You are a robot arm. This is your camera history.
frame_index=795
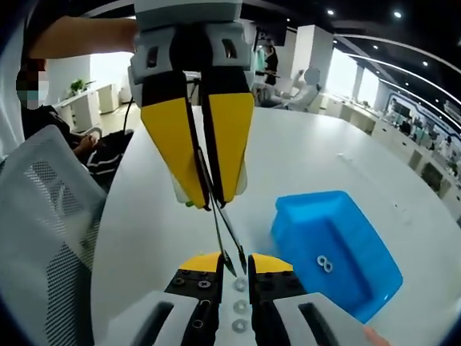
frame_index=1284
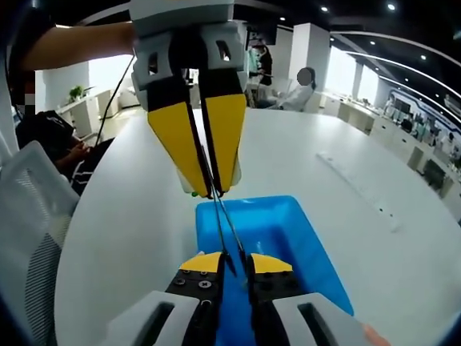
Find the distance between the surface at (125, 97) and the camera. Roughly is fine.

3385 millimetres

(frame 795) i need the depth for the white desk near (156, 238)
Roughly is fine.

184 millimetres

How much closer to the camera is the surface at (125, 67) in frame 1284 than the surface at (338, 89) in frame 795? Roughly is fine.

751 millimetres

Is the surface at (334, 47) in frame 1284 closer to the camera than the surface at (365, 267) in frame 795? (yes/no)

No

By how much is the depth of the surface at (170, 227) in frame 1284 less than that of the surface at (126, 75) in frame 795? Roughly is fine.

2798 millimetres

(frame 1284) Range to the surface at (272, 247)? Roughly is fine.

195 millimetres

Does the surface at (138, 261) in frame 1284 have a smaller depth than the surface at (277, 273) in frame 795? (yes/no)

No

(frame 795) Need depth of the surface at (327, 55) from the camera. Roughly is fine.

2939 millimetres

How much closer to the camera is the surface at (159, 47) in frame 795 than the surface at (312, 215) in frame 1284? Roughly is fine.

168 millimetres

